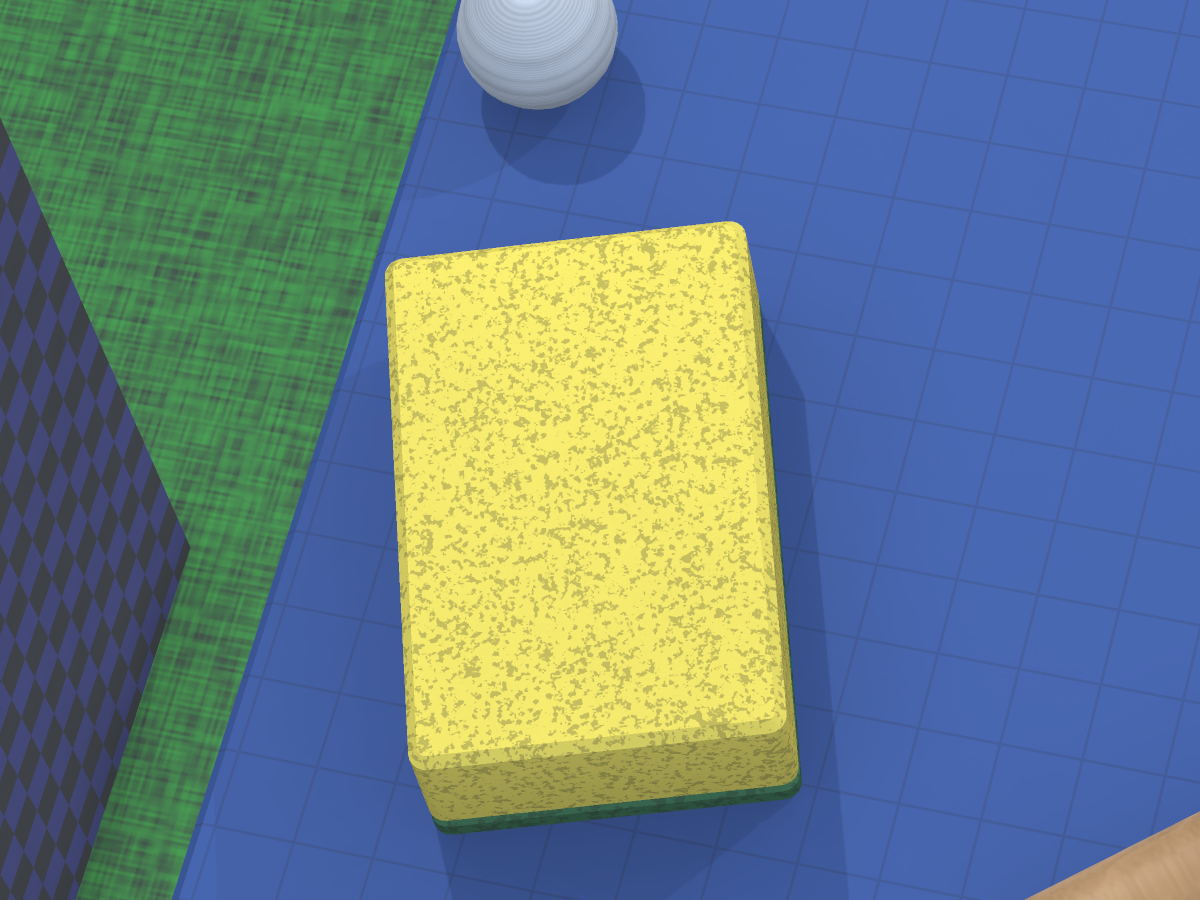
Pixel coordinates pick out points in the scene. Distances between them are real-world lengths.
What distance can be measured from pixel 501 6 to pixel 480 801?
169mm

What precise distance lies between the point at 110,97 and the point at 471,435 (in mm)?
834

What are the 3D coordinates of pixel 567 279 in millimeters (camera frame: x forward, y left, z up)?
(1061, 6, 34)

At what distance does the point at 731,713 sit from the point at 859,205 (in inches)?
5.30

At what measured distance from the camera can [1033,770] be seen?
104.0 cm

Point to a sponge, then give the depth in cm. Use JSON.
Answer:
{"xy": [589, 530], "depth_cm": 103.6}

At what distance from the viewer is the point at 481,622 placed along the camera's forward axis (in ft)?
3.378

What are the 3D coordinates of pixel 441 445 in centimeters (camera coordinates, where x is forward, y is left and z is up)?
(104.8, 3.1, 0.1)

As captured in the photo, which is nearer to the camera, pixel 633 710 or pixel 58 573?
pixel 633 710

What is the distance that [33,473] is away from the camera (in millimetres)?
1611

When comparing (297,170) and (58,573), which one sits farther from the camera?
(297,170)

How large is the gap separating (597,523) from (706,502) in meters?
0.021

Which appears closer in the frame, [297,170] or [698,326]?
[698,326]

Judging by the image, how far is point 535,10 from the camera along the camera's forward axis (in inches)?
43.04

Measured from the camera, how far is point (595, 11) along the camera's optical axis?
1.099 m

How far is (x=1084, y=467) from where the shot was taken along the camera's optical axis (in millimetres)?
1067

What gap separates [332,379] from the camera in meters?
1.800

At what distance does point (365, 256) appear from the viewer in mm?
1820
